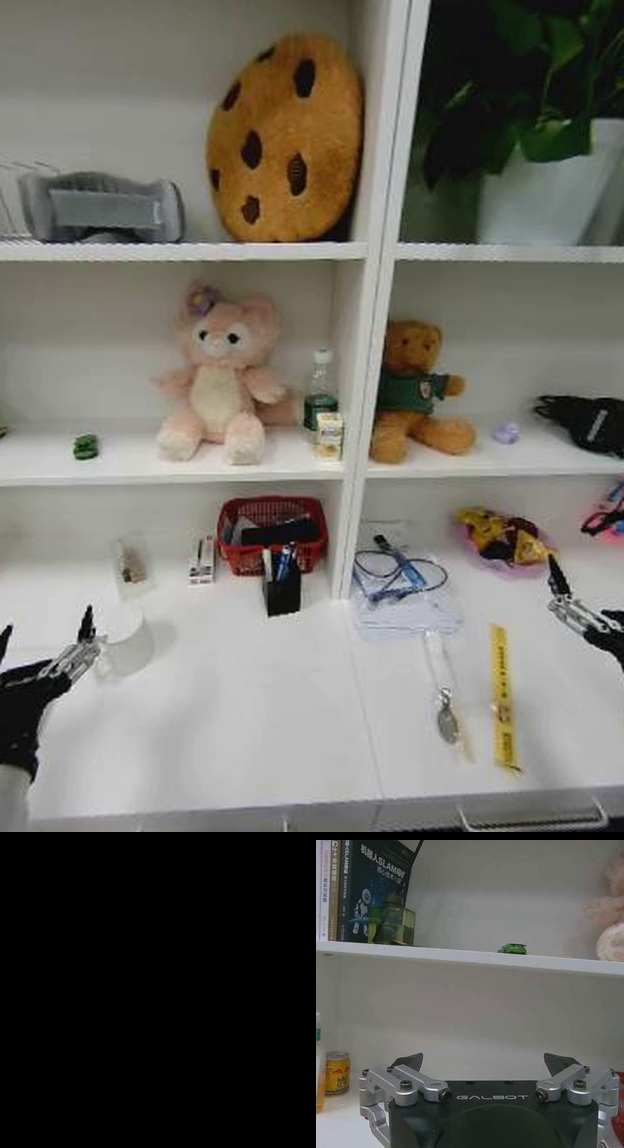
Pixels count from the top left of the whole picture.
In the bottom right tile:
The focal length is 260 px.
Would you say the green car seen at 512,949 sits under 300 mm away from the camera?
nope
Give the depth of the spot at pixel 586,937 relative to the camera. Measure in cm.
59.1 cm from the camera.
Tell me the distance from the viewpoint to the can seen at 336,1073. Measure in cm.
Its depth is about 58.6 cm.
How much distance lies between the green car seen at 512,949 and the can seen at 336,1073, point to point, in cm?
Close to 47.8 cm.
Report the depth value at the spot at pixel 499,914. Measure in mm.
Around 626 mm.
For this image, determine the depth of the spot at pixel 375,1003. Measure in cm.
That's 70.5 cm.
